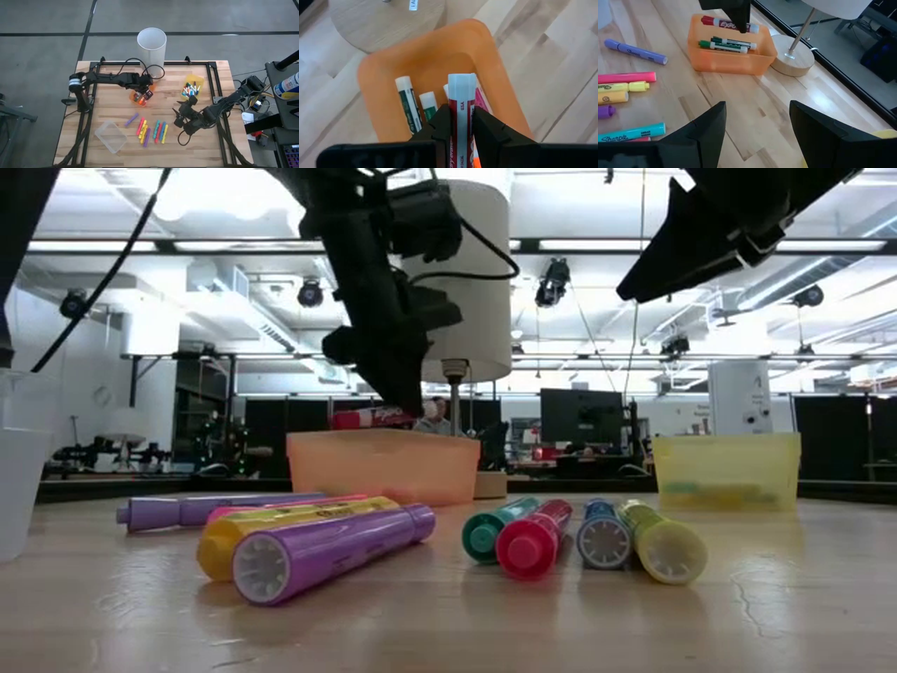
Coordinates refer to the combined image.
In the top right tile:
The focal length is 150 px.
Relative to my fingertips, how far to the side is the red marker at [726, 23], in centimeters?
Left 5.1 cm.

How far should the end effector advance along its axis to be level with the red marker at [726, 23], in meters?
Approximately 0.219 m.

